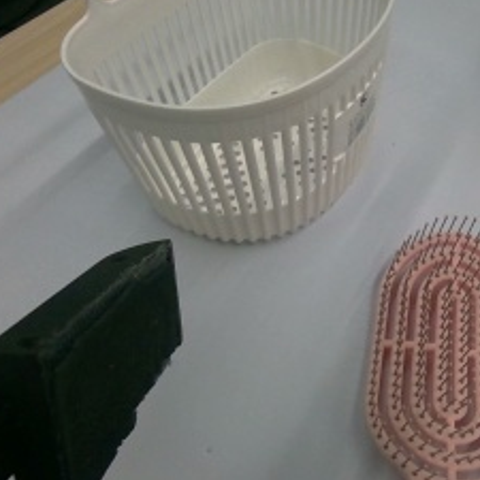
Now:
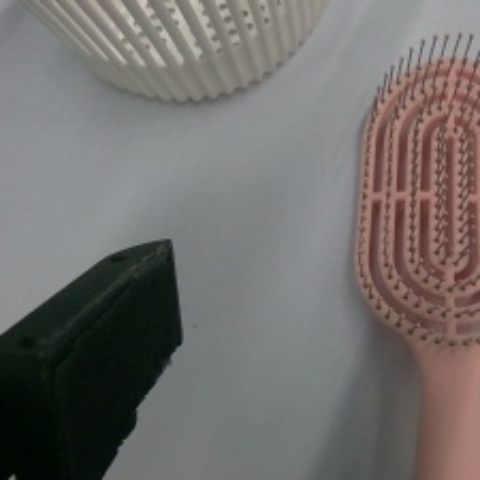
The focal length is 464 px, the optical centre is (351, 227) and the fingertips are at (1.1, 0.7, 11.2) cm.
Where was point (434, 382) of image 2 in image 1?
out of view
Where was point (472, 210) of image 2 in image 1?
[471, 364]
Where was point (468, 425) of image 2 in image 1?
out of view
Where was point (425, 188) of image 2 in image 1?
[431, 340]
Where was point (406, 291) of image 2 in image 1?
[411, 433]
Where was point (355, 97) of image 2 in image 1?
[371, 256]
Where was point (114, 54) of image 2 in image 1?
[168, 195]
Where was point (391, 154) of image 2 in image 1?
[403, 307]
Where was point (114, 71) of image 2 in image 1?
[166, 208]
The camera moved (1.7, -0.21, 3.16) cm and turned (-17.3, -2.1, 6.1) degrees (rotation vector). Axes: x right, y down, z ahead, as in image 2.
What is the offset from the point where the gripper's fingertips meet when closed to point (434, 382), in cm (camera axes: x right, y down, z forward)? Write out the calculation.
Match in image 1: out of view, so can't triangulate
Estimated depth ≈ 15.4 cm
Right of the camera = (x - centre x) × depth / focal length = (434 - 351) × 15.4 / 464 = 2.8 cm
Down from the camera = (y - centre y) × depth / focal length = (382 - 227) × 15.4 / 464 = 5.1 cm
Offset = (right, down, depth) - fingertips = (2.8, 5.1, 15.4) - (1.1, 0.7, 11.2) = (1.7, 4.4, 4.2) cm
Between the fingers? no
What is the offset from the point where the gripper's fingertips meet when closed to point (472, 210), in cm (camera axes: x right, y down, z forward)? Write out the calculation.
Match in image 1: (471, 364)
Lens distortion: small
With the camera's turn undone = (471, 364) rotated by (17.3, 2.1, -6.1) degrees = (491, 207)
Parallax in x = 491 - 472 = 19 px
Pixels from centre = 491 - 351 = 140 px
Depth = (focal length × move right - pixels from centre × move ahead) / parallax = (464 × 1.7 - 140 × 3.16) / 19 = (788.8 - 442.4) / 19 = 346.4 / 19 = 18.2 cm
Right of the camera = (x - centre x) × depth / focal length = (472 - 351) × 18.2 / 464 = 4.7 cm
Down from the camera = (y - centre y) × depth / focal length = (210 - 227) × 18.2 / 464 = -0.7 cm
Offset = (right, down, depth) - fingertips = (4.7, -0.7, 18.2) - (1.1, 0.7, 11.2) = (3.6, -1.4, 7.0) cm
Between the fingers? no
